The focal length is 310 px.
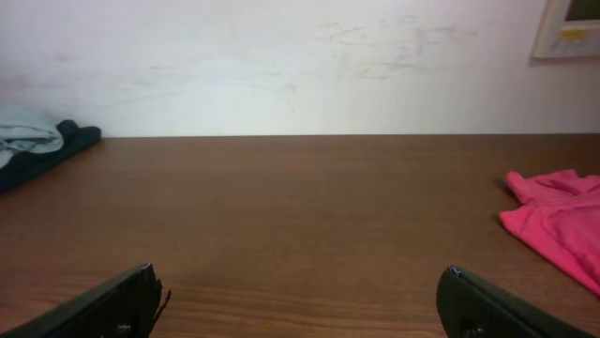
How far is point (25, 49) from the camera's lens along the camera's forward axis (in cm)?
61.1

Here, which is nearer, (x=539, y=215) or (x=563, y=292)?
(x=563, y=292)

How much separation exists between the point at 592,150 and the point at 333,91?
449 millimetres

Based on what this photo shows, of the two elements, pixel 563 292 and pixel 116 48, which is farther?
pixel 116 48

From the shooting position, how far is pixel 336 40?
545 millimetres

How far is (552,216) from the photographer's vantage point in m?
0.348

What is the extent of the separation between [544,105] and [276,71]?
0.502 m

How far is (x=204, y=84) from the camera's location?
1.986 feet

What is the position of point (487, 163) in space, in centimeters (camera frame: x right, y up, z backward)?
(30.7, 0.6, -48.8)

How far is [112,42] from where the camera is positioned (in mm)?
586

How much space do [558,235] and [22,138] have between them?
790 millimetres

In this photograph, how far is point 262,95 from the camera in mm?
605

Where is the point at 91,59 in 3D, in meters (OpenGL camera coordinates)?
(-0.414, 0.217, -0.606)

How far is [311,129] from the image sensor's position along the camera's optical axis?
62.7 cm

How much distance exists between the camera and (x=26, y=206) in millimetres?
453

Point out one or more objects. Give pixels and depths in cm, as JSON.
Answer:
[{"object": "small beige panel", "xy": [572, 27], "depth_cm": 48.0}]

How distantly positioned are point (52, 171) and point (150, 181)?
8.38 inches

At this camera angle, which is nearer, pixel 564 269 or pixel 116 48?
pixel 564 269
